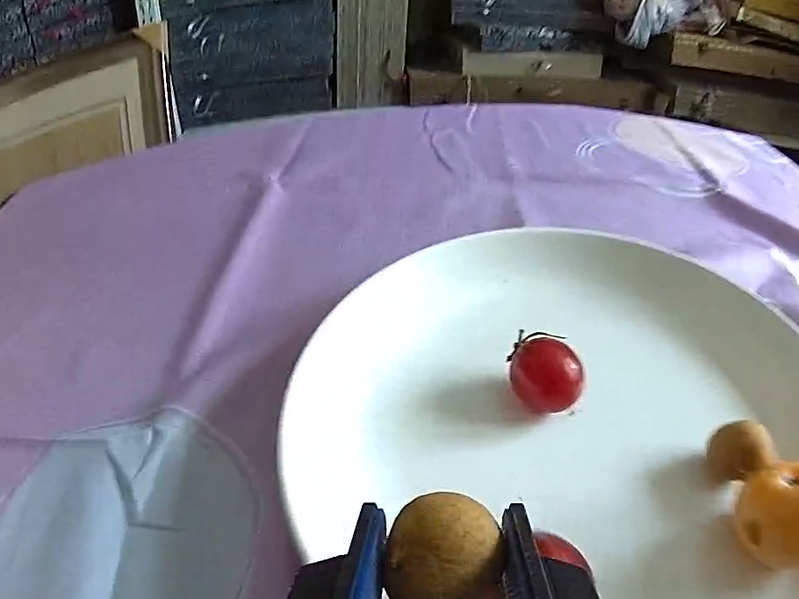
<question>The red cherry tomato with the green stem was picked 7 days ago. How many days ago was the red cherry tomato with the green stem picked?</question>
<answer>7 days ago</answer>
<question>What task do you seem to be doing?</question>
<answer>Picking or placing small round fruits at a plate</answer>
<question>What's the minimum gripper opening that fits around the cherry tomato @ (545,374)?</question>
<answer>34 mm, roughly.</answer>
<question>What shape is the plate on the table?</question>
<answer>Round</answer>
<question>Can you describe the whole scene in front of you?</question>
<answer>A white plate sits on a table covered with a creased purple cloth that has pale round patterns. Small round red, orange and brown fruits are on or above the plate, and a brown one is between the gripper's fingers. Behind the table are stacked boards and a pale panelled wooden piece.</answer>
